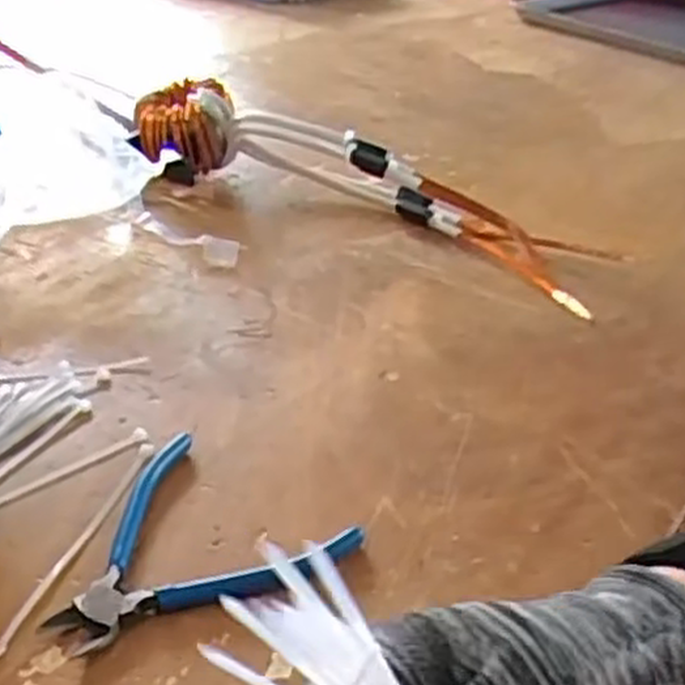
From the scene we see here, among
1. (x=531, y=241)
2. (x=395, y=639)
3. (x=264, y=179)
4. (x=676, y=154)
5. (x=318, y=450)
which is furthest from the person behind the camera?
(x=676, y=154)

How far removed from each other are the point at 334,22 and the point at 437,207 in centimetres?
69.3

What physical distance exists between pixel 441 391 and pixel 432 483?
88 mm

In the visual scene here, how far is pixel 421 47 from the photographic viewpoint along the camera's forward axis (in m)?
1.289

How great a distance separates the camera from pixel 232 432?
20.43 inches

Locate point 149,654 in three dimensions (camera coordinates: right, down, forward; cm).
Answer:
(-8.2, 13.2, 37.7)

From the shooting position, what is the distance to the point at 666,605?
0.271 meters

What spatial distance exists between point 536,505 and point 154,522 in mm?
199

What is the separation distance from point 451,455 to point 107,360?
0.734 ft

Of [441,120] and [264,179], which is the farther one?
[441,120]

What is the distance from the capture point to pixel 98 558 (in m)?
0.429

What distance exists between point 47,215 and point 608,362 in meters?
0.466

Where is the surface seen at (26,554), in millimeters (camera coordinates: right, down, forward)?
(-149, 101, 424)

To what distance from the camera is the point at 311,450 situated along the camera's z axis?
1.653 ft

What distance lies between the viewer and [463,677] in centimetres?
24.2

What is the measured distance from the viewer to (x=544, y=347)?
2.076 feet

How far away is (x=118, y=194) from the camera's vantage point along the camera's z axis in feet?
2.343

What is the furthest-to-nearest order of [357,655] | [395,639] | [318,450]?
[318,450] → [395,639] → [357,655]

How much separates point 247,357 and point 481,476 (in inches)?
6.78

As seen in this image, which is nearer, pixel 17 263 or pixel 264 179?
pixel 17 263

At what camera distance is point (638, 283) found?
2.370ft

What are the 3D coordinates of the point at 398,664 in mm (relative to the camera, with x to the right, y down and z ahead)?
(15, 88, 244)

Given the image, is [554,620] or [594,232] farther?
[594,232]
